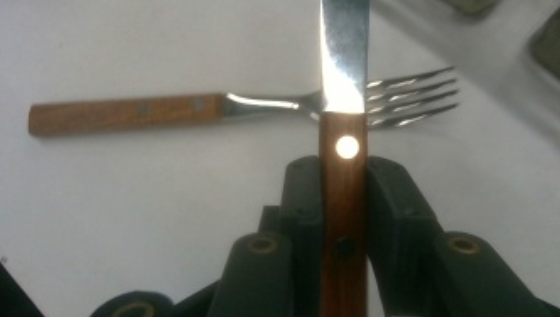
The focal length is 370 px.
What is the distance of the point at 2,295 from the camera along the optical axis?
18.2 centimetres

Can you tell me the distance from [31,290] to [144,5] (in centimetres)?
15.4

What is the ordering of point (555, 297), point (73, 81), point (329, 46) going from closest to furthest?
point (329, 46), point (555, 297), point (73, 81)

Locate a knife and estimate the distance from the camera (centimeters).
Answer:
(343, 127), 9.0 centimeters

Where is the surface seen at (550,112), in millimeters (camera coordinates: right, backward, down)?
(124, -157, -21)

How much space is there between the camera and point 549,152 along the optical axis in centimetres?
15.4

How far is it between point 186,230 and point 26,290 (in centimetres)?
8.1

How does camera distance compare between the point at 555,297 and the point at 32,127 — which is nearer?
the point at 555,297

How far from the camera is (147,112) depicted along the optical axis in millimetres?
178

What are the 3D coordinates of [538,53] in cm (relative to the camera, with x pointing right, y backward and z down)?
(11.8, -15.7, -4.8)

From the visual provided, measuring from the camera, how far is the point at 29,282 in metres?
0.182

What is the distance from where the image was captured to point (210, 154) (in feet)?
0.592

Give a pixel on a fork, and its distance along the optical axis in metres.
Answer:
(231, 108), 0.173 metres

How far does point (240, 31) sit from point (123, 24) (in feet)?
0.214

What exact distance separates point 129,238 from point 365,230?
13.1 centimetres

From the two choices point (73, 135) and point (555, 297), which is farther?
point (73, 135)

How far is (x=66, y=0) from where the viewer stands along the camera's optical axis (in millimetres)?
215

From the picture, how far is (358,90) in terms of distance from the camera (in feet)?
0.296

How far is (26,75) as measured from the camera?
0.683 feet
